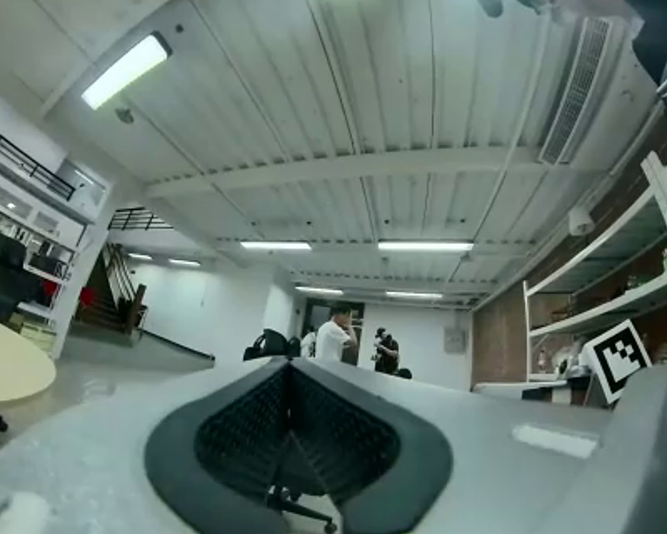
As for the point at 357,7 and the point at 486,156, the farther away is the point at 486,156.
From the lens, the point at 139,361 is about 3.44 m away.
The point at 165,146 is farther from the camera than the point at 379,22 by 1.16 m.
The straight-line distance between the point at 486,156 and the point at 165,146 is 3.39 m.
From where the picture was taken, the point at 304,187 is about 3.00 m away.
